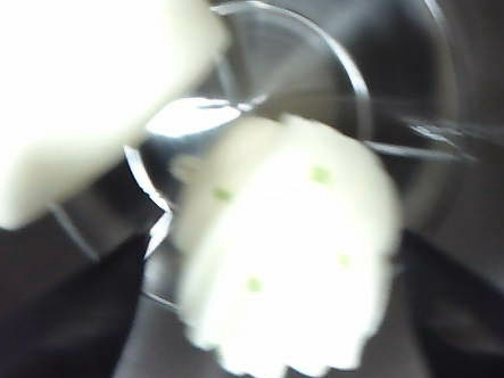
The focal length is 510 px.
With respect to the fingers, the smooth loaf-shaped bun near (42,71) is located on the left.
